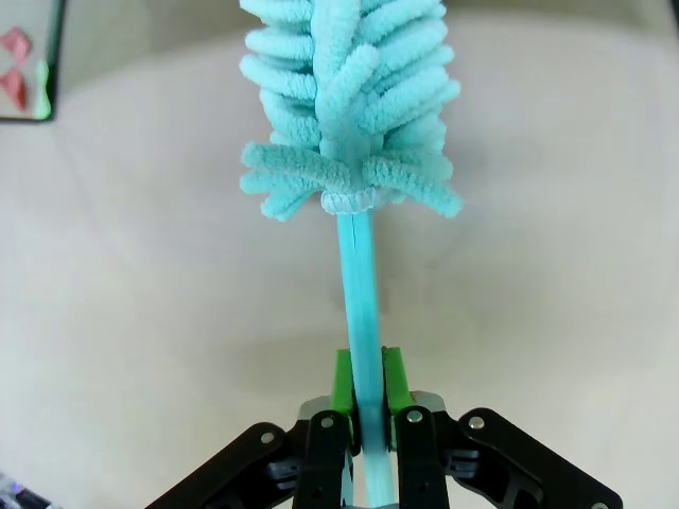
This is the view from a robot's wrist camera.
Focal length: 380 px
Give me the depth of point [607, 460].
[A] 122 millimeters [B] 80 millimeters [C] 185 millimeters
[C]
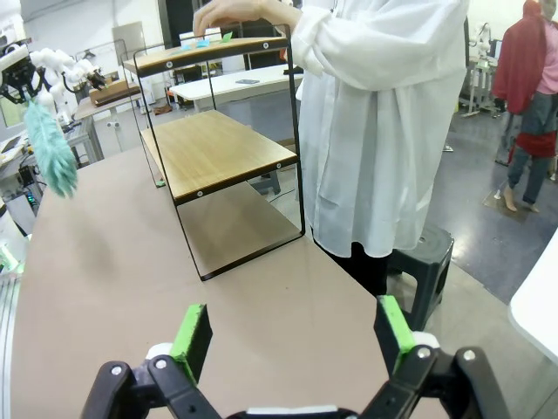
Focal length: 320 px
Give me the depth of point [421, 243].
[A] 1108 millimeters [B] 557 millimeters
[A]
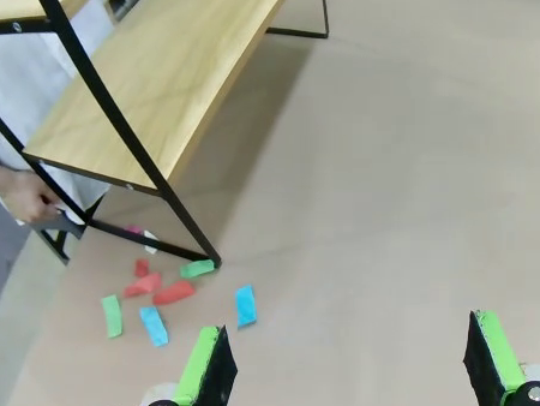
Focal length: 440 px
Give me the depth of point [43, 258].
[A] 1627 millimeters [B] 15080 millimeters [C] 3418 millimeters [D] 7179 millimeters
[A]
